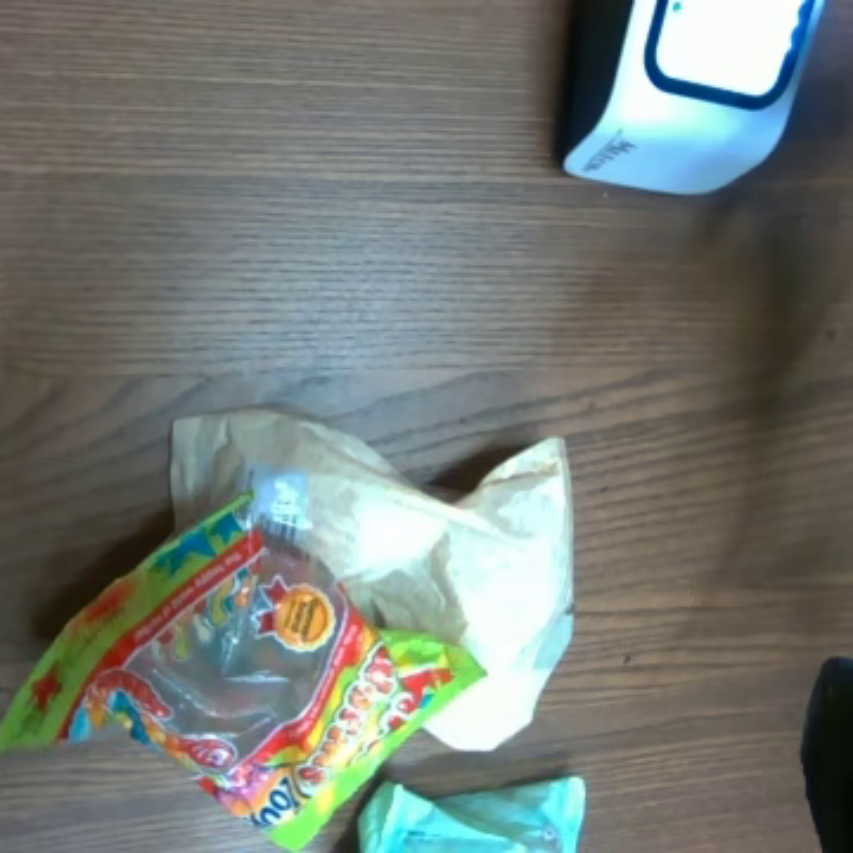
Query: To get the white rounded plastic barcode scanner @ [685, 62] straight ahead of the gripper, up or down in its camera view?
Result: Up.
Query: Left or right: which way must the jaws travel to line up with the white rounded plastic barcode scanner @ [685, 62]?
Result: Right.
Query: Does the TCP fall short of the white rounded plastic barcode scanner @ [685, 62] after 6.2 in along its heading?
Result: Yes.
